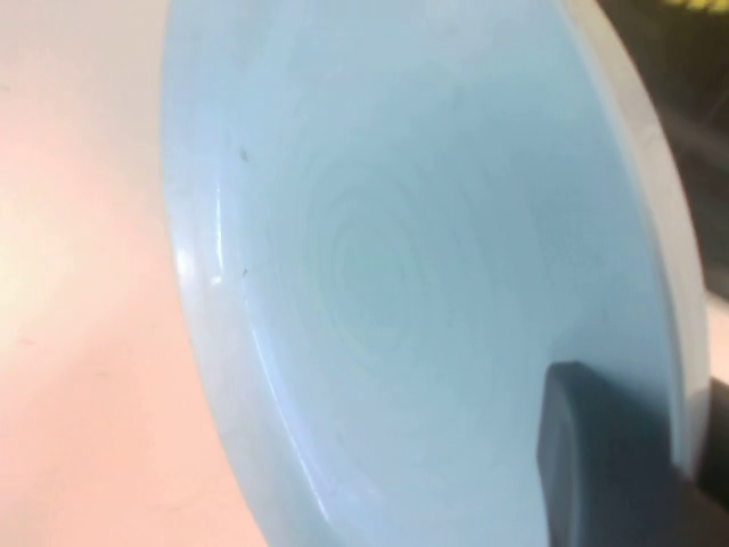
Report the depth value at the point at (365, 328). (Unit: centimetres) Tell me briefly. The camera is 17.0 cm from the point at (365, 328).
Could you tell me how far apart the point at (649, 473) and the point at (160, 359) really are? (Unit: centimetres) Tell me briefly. Somewhere around 38.8 cm.
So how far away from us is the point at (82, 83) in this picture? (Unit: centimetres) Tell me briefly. It's about 51.6 cm away.
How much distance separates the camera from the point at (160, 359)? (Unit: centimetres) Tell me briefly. It's about 43.4 cm away.
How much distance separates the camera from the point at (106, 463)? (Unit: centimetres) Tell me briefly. It's roughly 41.6 cm from the lens.
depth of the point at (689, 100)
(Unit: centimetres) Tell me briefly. 37.8 cm or so.
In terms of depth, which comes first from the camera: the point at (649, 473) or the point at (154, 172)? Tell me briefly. I'd say the point at (649, 473).
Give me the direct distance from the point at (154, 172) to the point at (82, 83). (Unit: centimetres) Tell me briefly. Approximately 10.0 cm.
